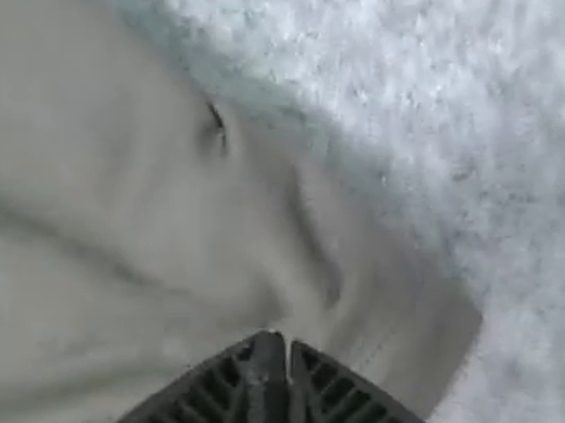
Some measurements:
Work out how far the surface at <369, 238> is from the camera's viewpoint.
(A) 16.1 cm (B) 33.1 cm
(A)
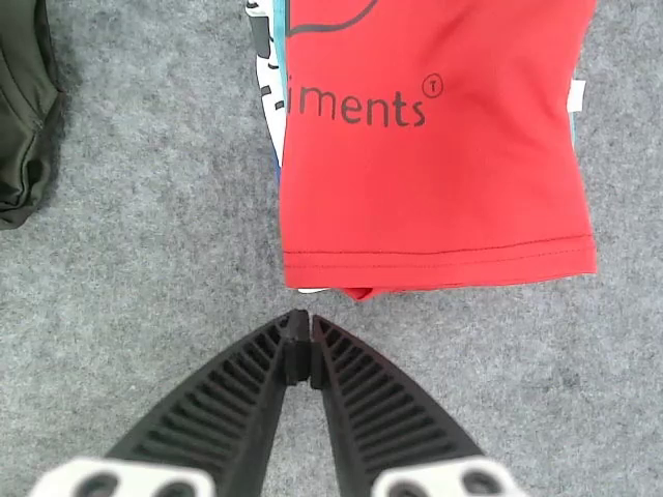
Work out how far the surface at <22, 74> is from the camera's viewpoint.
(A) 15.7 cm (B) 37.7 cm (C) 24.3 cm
(C)
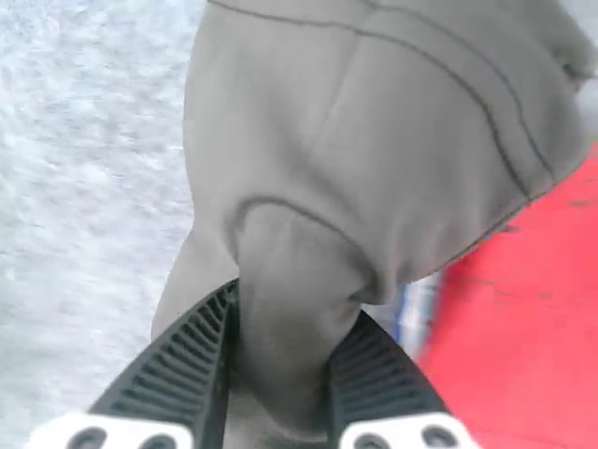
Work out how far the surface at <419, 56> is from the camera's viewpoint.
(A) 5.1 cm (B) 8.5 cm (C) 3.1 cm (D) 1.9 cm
(B)
